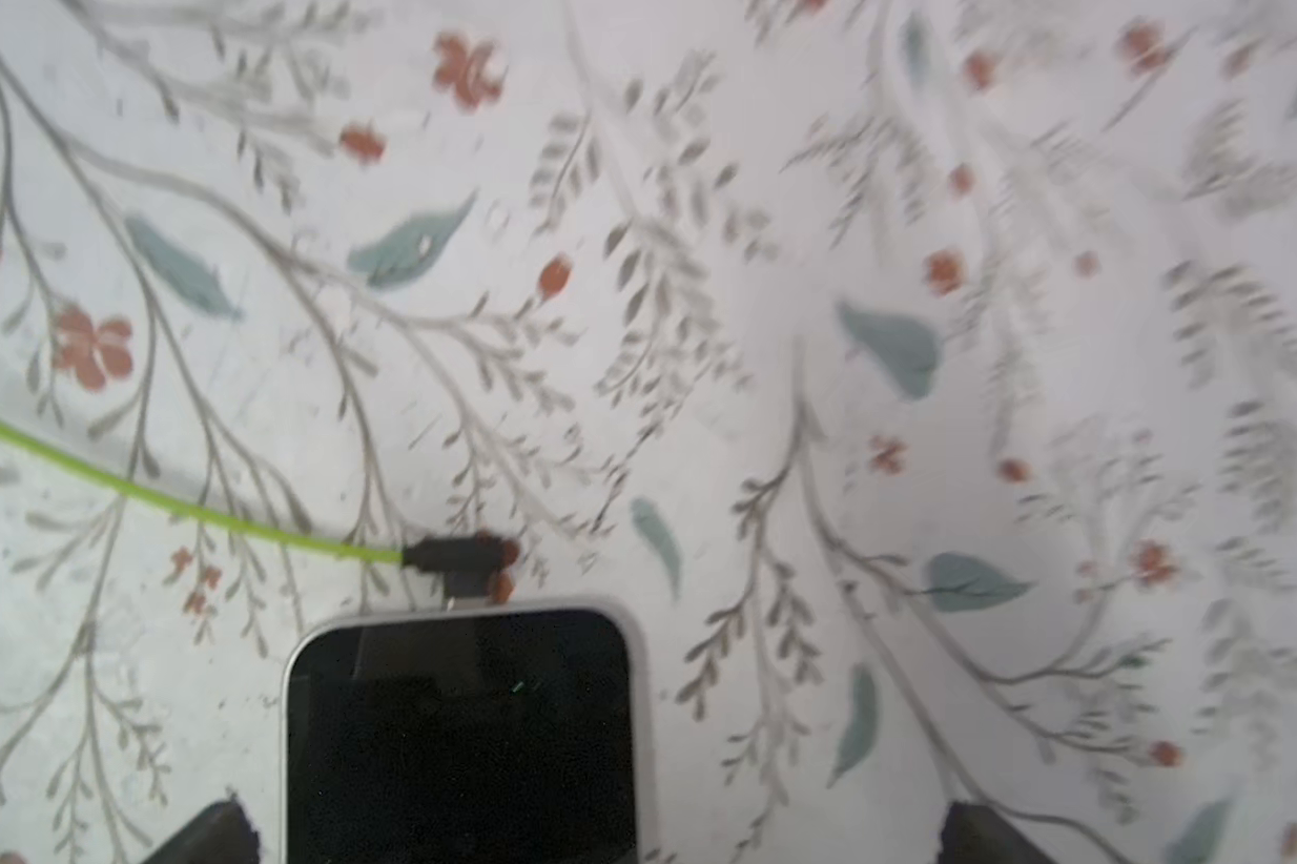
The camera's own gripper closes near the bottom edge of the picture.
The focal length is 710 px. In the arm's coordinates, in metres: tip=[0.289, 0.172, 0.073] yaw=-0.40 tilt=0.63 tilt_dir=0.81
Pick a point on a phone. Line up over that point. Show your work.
Phone: pixel (458, 835)
Where the gripper would land: (537, 736)
Error right in the picture ≈ -0.016 m
Error up in the picture ≈ -0.019 m
Picture right, in the arm's axes = (cos(yaw), sin(yaw)) = (cos(-0.40), sin(-0.40)) = (0.921, -0.389)
Picture up, in the arm's axes = (-sin(yaw), cos(yaw)) = (0.389, 0.921)
Move = error right * picture right + error up * picture up = -0.016 * (0.921, -0.389) + (-0.019) * (0.389, 0.921) = (-0.022, -0.011) m
Goal = tip + move = (0.289, 0.172) + (-0.022, -0.011) = (0.267, 0.161) m
Length of the move = sqrt((-0.022)^2 + (-0.011)^2) = 0.025 m
Lined up to begin with (within 0.02 m)? 0.025 >= 0.02, so no
